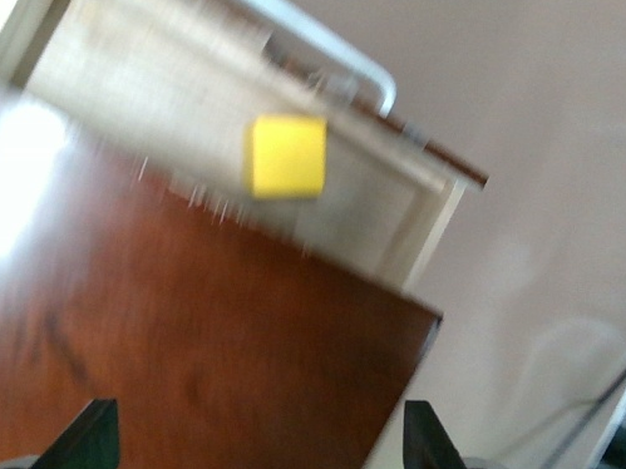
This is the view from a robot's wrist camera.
Determine whether point (241, 157) is positioned at a distance of less than 60 centimetres from the camera. Return a boolean.
Answer:
True
which one closer to camera, point (488, 374) or point (195, 146)?
Answer:
Point (195, 146)
Under 30 centimetres from the camera, point (26, 274)? Return a boolean.
Answer:
True
Less than 20 centimetres between the lens and point (112, 300)? Return a boolean.
Answer:
False
Depth of point (235, 435) from the viewer?
Answer:
30.6 centimetres
Calculate the distance from point (235, 435) to point (112, 300).
Answer:
11.6 centimetres
Less than 80 centimetres between the lens and point (461, 1)? Return a boolean.
Answer:
True
